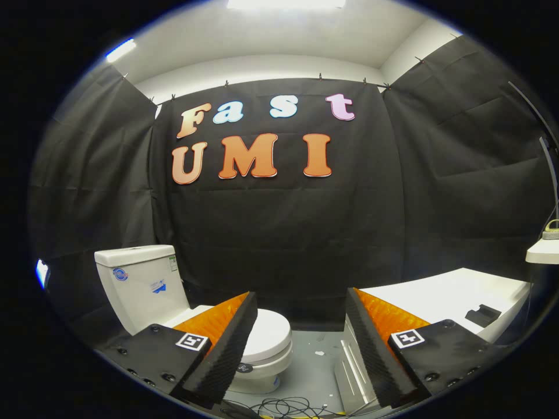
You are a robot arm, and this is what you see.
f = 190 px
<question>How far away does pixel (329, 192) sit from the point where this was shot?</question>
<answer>108.5 centimeters</answer>
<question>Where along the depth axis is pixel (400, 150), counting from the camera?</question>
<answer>103.2 centimeters</answer>
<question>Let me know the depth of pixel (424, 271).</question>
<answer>83.6 centimeters</answer>
